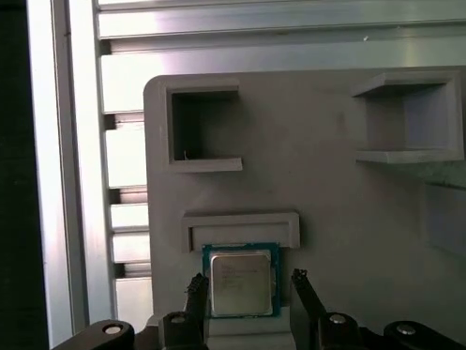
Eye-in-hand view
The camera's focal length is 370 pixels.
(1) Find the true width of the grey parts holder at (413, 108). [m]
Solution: 0.047
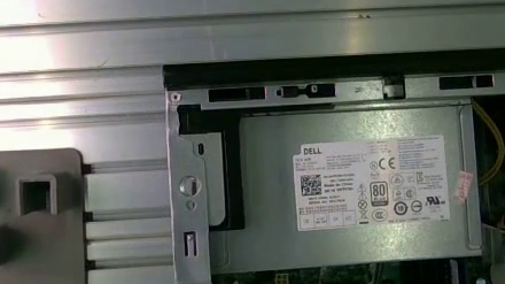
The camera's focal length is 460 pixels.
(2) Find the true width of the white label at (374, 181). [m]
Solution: 0.041
